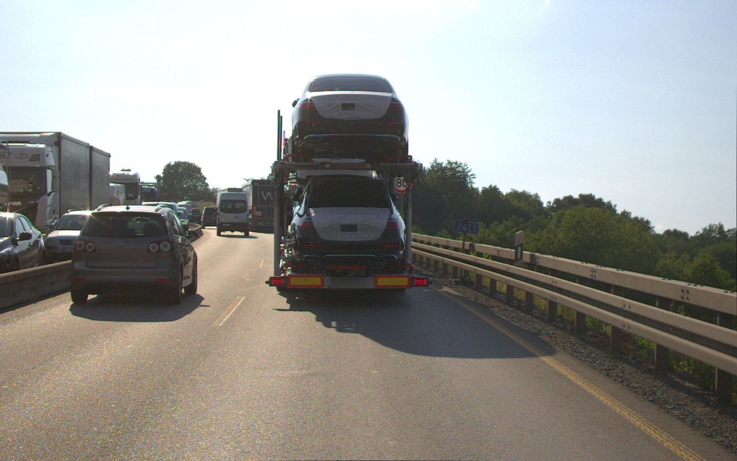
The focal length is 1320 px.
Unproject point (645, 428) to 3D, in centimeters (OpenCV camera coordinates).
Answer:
(200, 144, 942)

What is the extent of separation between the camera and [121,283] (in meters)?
19.7

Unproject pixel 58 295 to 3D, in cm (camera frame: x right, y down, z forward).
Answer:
(-533, 119, 2276)

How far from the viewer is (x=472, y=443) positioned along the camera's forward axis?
8726 millimetres

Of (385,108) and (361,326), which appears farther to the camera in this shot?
(385,108)

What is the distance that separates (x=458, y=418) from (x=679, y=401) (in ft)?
7.03

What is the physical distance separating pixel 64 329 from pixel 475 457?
932cm

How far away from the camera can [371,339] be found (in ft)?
51.7

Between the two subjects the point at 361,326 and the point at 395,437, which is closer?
the point at 395,437

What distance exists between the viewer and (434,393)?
437 inches

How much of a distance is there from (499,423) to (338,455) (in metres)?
1.77

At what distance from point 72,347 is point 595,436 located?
7114mm

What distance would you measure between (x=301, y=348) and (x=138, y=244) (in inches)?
233

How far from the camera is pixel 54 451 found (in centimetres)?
826

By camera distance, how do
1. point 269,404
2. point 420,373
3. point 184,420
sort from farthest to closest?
point 420,373, point 269,404, point 184,420

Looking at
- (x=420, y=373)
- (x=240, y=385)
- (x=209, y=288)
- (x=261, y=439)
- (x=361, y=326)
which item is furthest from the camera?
(x=209, y=288)

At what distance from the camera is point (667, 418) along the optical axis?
9.82m

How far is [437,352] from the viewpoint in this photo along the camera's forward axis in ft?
46.9

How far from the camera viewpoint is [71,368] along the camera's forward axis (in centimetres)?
1250

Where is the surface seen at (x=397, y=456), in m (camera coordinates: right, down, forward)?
(0.19, 1.43, 8.22)

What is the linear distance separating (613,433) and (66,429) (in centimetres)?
378

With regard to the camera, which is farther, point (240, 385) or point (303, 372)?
point (303, 372)

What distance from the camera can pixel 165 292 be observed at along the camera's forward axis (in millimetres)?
20262
